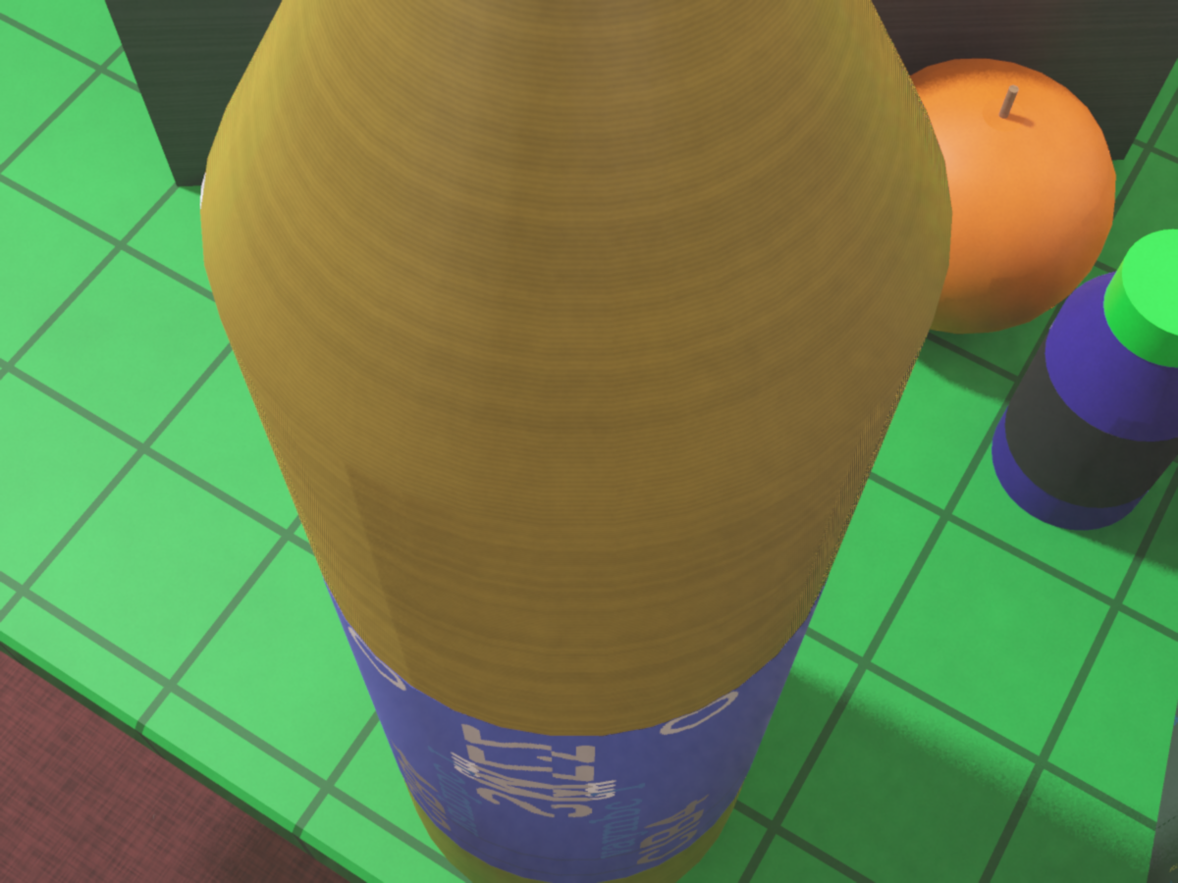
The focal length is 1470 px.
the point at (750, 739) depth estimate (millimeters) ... 276
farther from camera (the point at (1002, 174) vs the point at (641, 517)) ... point at (1002, 174)
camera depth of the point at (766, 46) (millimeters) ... 130
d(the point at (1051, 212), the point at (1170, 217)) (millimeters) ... 98
